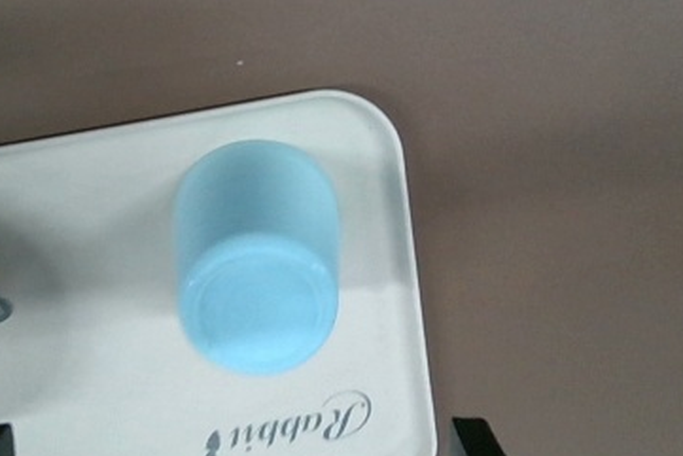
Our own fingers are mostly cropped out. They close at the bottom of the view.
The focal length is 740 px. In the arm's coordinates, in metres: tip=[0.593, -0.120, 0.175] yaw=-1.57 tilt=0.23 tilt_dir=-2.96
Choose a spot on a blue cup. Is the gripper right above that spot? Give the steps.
Blue cup: pixel (258, 207)
Spot straight below the gripper: (239, 259)
Gap right in the image ~ 0.007 m
Gap up in the image ~ 0.010 m
Image right, in the arm's axes = (cos(yaw), sin(yaw)) = (cos(-1.57), sin(-1.57)) = (0.001, -1.000)
Image up, in the arm's axes = (-sin(yaw), cos(yaw)) = (1.000, 0.001)
Move = gap right * image right + gap up * image up = 0.007 * (0.001, -1.000) + 0.010 * (1.000, 0.001) = (0.010, -0.007) m
Target = tip + move = (0.593, -0.120) + (0.010, -0.007) = (0.603, -0.127) m
Length of the move = sqrt(0.010**2 + (-0.007)**2) = 0.012 m
Lined up (within 0.02 m)? 0.012 < 0.02, so yes
